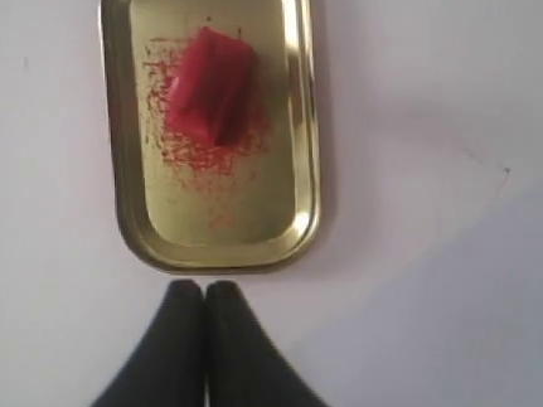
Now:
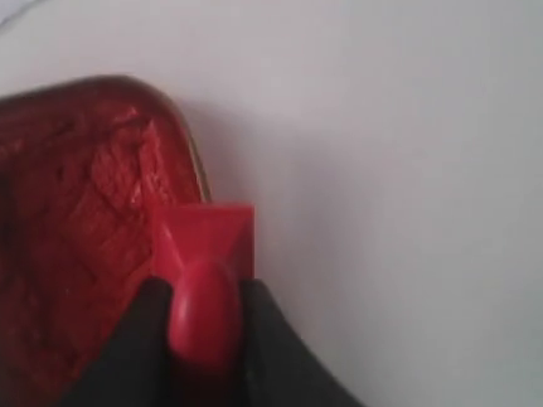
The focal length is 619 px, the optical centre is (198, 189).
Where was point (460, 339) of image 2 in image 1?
out of view
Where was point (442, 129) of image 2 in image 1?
out of view
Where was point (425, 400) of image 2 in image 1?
out of view
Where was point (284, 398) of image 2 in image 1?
on the gripper
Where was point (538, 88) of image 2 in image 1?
out of view
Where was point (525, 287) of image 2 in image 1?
out of view
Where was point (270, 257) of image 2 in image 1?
out of view
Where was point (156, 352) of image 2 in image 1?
on the gripper
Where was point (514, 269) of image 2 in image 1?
out of view
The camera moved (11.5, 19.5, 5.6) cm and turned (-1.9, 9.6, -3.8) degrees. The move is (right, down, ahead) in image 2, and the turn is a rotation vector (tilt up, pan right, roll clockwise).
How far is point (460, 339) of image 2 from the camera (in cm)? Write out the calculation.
In image 1: out of view, so can't triangulate
Depth ~ 20.8 cm
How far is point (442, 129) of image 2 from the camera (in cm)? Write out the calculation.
In image 1: out of view, so can't triangulate
Depth ~ 20.7 cm
